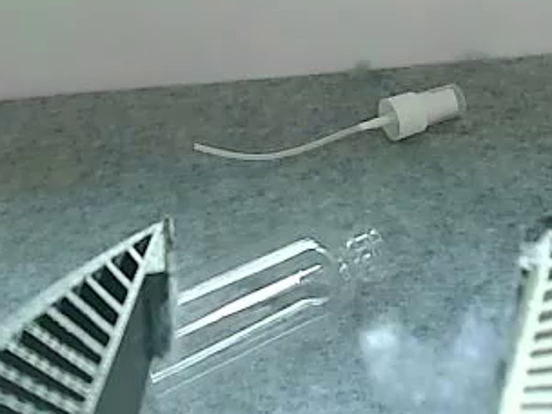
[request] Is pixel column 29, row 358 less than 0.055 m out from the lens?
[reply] No.
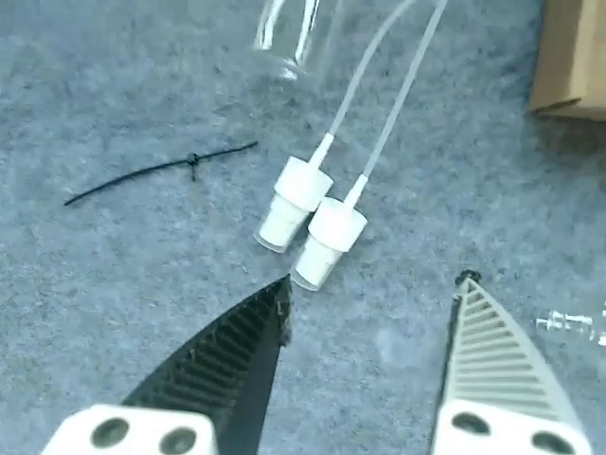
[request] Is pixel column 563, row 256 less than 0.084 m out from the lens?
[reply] No.
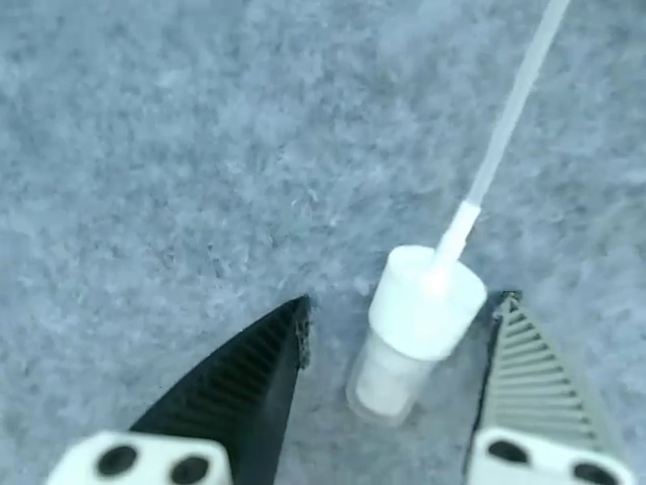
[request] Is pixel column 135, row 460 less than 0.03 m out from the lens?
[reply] No.
